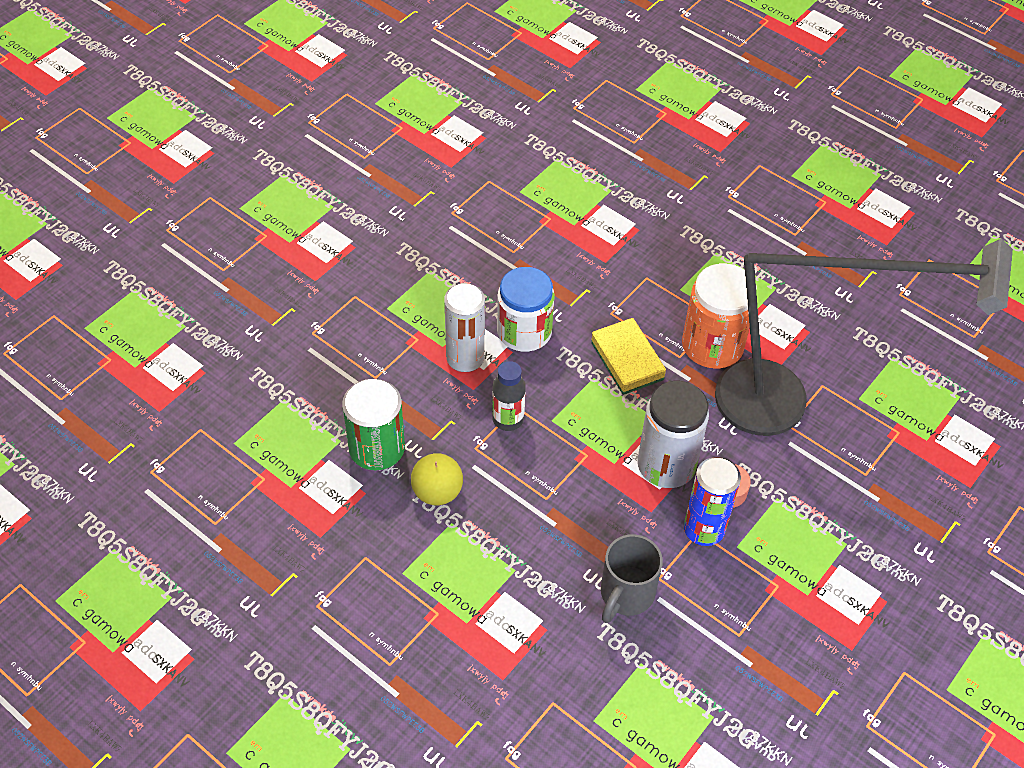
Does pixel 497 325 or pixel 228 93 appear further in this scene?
pixel 228 93

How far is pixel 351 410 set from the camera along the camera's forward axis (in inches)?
66.61

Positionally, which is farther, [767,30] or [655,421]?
[767,30]

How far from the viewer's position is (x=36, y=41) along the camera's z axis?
2.244m

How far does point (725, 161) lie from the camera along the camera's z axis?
2113 mm

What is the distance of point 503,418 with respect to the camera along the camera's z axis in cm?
178.8

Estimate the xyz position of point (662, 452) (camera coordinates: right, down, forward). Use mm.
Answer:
(188, 86, 1695)

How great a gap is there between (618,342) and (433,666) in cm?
52.8

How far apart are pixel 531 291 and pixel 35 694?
796 mm

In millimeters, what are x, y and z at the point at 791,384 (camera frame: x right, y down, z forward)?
(380, 1, 1842)

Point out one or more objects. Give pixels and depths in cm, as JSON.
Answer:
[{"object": "jar", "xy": [673, 434], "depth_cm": 166.1}, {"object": "sponge", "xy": [628, 356], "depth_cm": 185.6}]

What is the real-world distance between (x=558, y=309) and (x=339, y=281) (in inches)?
12.55

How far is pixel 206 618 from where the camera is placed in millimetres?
1643

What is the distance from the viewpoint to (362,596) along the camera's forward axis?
1664mm

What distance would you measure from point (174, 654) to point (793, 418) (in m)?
0.848

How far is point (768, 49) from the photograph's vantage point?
89.28 inches

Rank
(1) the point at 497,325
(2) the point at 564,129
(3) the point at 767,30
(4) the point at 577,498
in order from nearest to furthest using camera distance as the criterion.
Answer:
(4) the point at 577,498
(1) the point at 497,325
(2) the point at 564,129
(3) the point at 767,30

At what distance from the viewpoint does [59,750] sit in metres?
1.544
